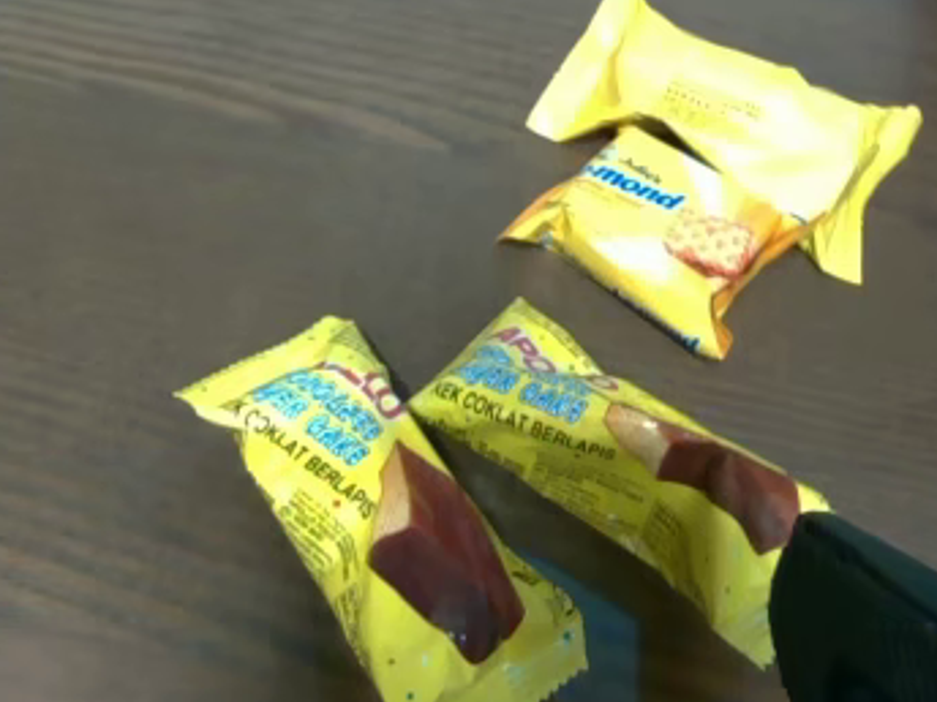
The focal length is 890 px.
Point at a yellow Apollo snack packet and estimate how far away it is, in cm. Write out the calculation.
Location: (807, 145)
Edge pixels: (566, 57), (874, 191)
Span in pixels = √((874 − 566)² + (191 − 57)²) = 336 px
Real span ≈ 11.0 cm
Distance from the camera = focal length × real span / span in pixels = 890 × 11.0 / 336 = 29.1 cm
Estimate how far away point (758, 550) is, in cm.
18.5
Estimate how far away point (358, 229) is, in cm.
29.0
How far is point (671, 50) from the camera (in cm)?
30.1
